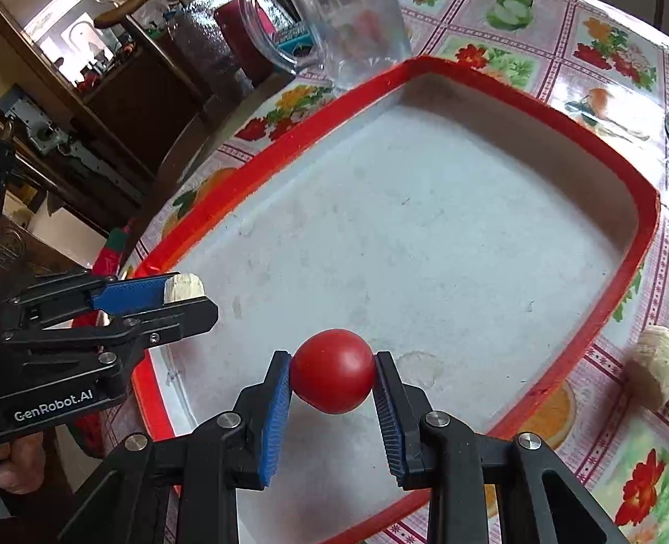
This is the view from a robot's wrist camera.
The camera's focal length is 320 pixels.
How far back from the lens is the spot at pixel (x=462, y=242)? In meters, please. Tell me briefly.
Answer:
Approximately 0.158 m.
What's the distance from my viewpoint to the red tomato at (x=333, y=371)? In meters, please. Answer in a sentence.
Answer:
Its depth is about 0.102 m.
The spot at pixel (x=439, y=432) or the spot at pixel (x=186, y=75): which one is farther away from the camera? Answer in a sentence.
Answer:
The spot at pixel (x=186, y=75) is deeper.
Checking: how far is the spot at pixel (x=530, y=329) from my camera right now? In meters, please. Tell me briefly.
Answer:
0.128 m, roughly.
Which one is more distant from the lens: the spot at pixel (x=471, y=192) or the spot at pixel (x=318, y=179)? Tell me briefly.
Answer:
Farther: the spot at pixel (x=318, y=179)
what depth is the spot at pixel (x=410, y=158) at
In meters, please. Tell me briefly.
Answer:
Somewhere near 0.193 m.
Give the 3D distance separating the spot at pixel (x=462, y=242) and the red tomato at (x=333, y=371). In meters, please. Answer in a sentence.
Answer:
The distance is about 0.101 m.
